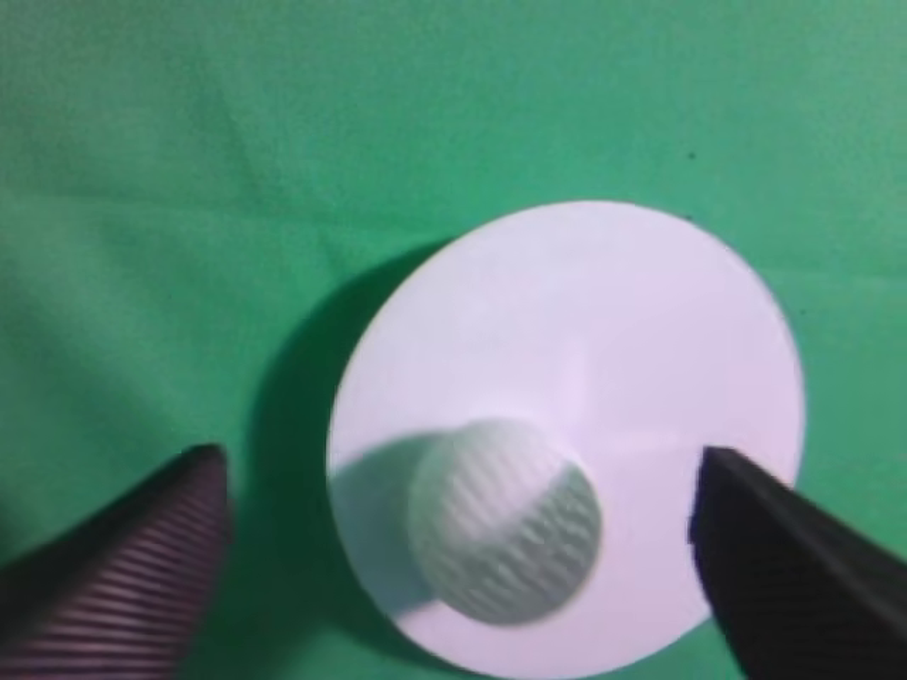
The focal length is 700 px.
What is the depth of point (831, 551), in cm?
8.5
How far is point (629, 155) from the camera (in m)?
0.18
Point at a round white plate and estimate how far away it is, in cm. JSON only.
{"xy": [624, 326], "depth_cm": 16.9}
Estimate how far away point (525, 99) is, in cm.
17.5
